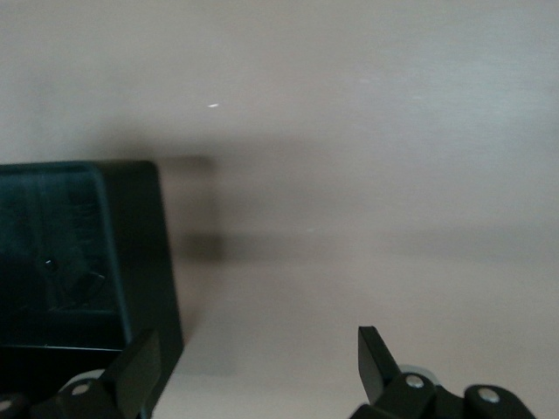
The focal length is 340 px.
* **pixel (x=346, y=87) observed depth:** 296 millimetres.
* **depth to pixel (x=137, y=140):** 336 millimetres.
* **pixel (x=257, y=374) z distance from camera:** 380 millimetres.
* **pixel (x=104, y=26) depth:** 315 millimetres.
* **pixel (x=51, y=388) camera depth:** 334 millimetres.
